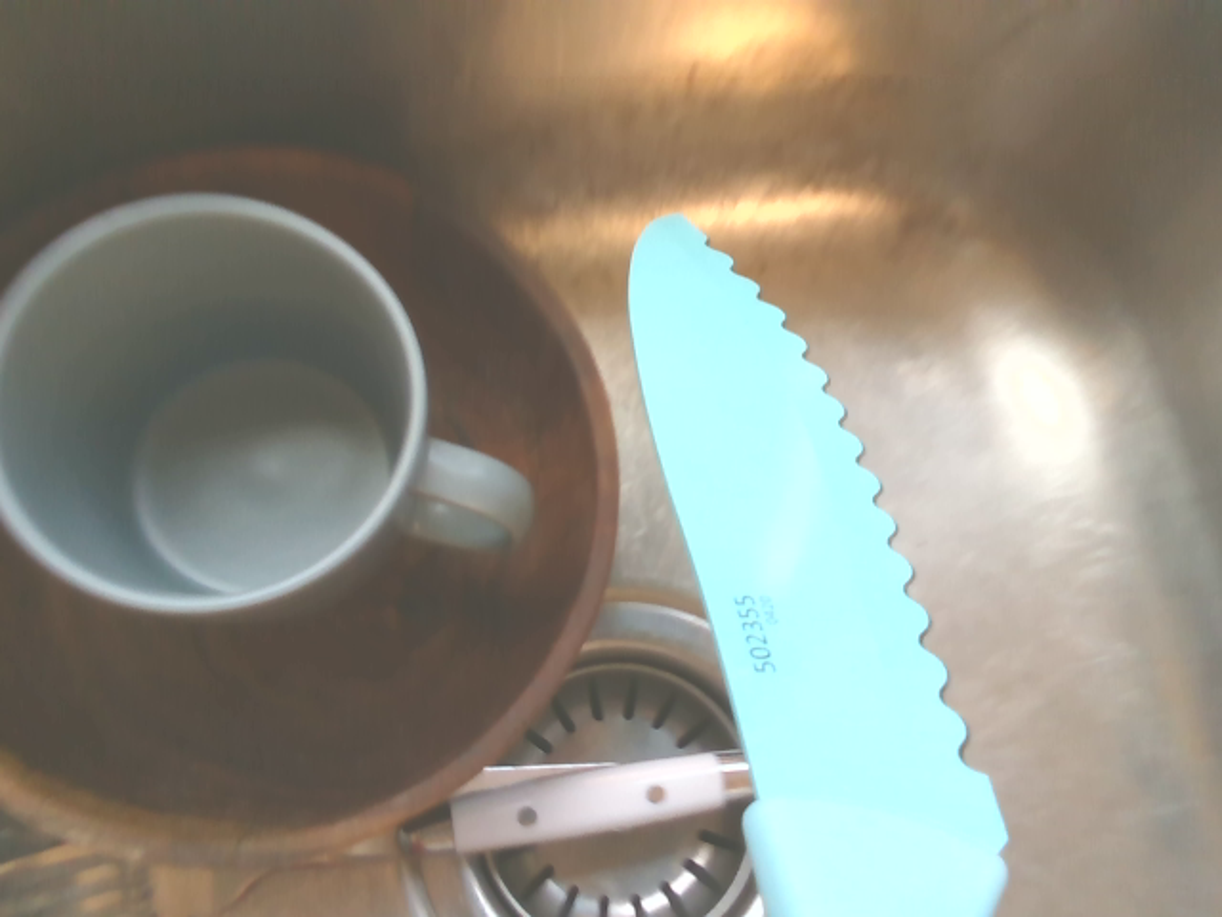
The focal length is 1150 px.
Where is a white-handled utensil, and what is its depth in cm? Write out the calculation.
Pixel: (590, 801)
Edge pixels: (595, 766), (606, 834)
Size in pixels = sqrt((606 - 595)^2 + (834 - 766)^2) = 69 px
Real size: about 1.7 cm
Distance from the camera = focal length * real size / size in pixels = 1150 * 1.7 / 69 = 28.3 cm
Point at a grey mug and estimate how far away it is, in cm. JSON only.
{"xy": [212, 411], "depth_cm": 28.5}
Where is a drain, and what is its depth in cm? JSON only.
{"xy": [611, 755], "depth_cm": 32.1}
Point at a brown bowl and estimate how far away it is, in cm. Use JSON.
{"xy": [526, 629], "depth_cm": 29.2}
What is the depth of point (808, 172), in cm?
35.7
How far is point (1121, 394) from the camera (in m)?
0.343
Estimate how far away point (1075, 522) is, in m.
0.344
